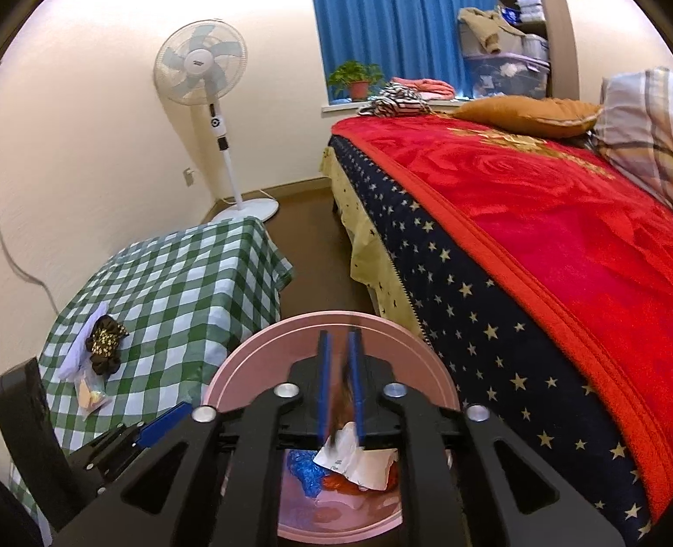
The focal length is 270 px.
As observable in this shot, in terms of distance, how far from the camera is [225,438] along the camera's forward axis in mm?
62

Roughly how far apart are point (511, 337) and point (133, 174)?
3.579 ft

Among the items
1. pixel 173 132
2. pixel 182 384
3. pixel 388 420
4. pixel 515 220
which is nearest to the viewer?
pixel 388 420

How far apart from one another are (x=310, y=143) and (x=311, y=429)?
1.583m

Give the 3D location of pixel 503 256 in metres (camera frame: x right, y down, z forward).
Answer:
(0.115, -0.012, 0.159)

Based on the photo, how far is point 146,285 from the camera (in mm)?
419

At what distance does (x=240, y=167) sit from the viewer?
141.7 centimetres

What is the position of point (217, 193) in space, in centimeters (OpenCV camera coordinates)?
(-73.5, -49.5, 149.0)

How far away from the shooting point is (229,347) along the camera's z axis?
304 millimetres

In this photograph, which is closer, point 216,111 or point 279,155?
point 216,111

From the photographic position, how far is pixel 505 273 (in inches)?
5.90

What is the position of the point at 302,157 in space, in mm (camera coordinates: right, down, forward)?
(-198, -681, 1468)

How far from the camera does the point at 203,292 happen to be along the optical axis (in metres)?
0.361

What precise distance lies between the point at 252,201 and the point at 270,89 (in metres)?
0.663

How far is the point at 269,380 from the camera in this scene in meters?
0.308

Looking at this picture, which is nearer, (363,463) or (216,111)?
(363,463)

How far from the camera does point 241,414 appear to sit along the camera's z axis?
0.228 feet

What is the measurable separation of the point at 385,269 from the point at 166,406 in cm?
33.2

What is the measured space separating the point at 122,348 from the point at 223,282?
19.7 centimetres

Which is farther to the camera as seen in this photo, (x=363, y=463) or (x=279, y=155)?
(x=279, y=155)

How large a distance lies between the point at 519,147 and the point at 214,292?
1.943ft

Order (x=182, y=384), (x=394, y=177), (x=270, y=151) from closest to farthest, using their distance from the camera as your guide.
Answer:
(x=182, y=384)
(x=394, y=177)
(x=270, y=151)

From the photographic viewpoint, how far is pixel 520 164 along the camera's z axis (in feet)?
0.894
